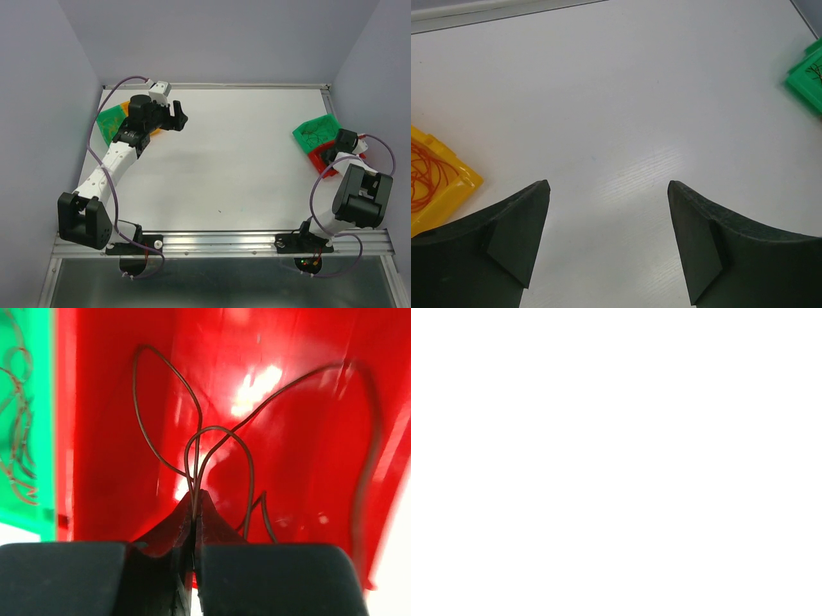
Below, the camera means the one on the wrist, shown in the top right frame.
Straight-line distance, gripper fingertips to the yellow tray located at (x=450, y=186) in cm? -> 23.8
